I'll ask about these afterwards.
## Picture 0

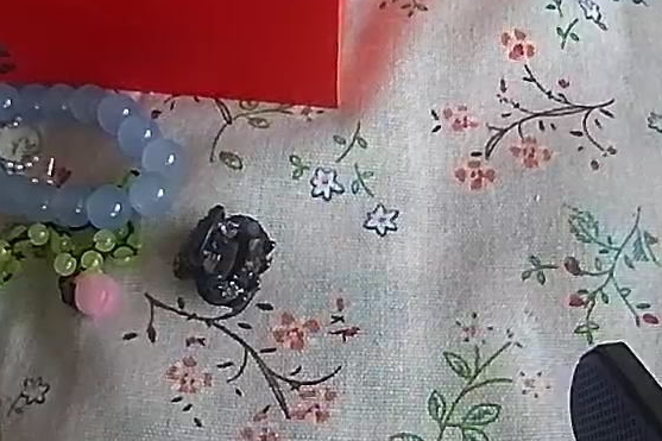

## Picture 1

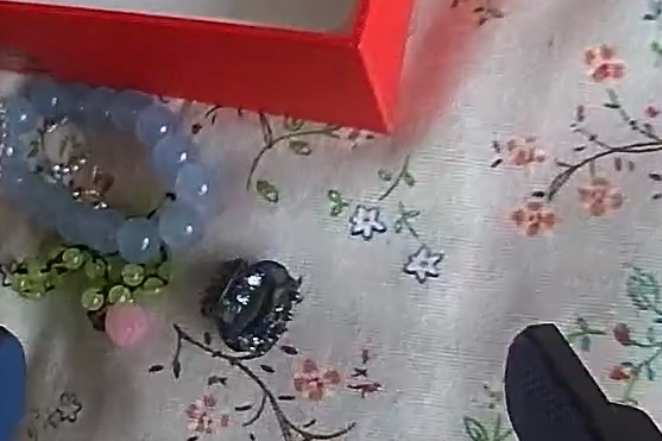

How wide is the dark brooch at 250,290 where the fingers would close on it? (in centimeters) 2.1
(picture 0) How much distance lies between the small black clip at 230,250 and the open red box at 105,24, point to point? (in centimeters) 6.8
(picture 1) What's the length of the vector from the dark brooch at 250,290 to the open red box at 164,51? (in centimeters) 6.1
